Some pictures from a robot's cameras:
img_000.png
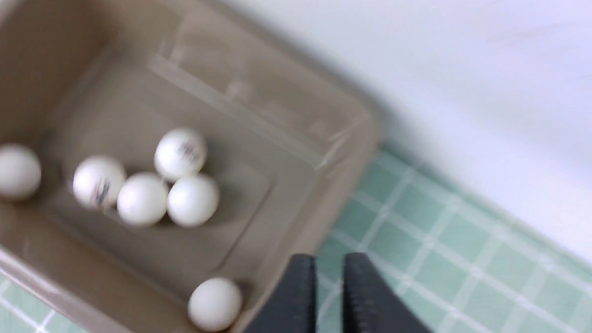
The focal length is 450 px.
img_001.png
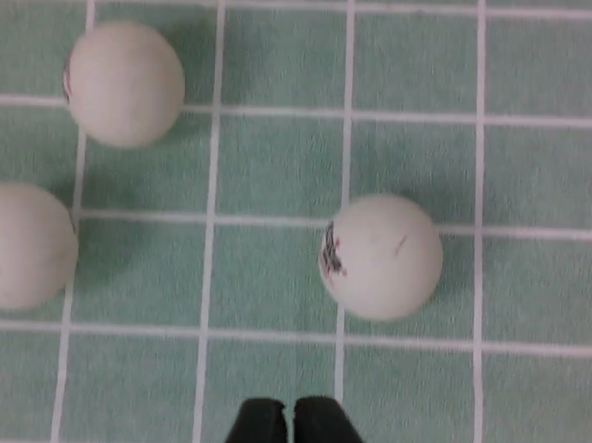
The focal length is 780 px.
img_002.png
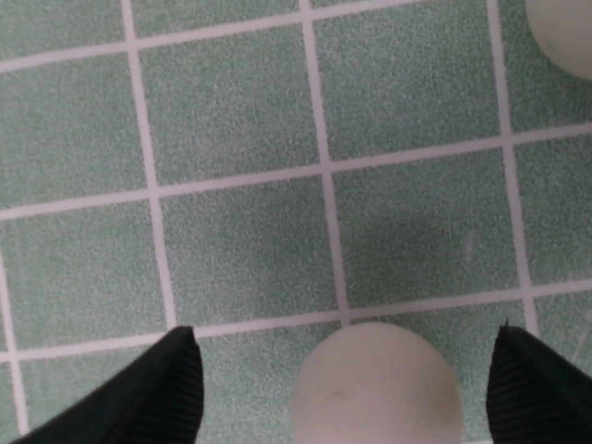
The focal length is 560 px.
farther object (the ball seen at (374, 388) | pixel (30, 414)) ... pixel (30, 414)
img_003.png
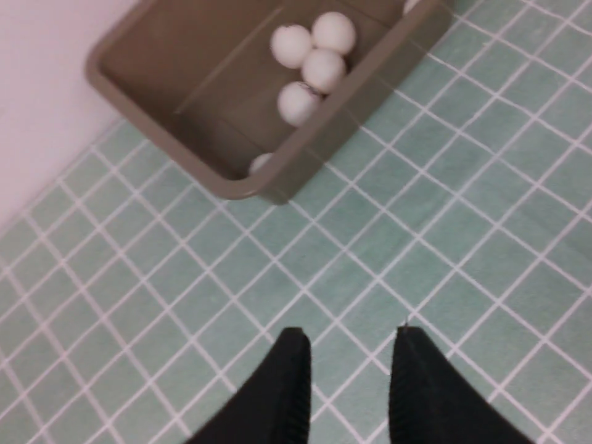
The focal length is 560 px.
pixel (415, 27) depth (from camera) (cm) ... 41.5
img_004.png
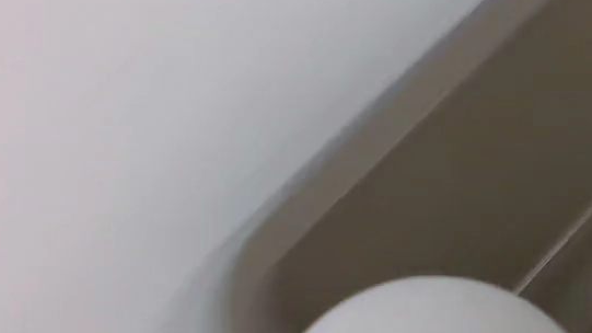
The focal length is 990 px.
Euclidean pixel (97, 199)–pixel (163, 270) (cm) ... 3.8
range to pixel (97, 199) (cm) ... 27.8
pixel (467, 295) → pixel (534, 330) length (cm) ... 0.9
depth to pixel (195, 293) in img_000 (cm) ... 32.2
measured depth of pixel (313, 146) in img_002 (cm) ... 14.7
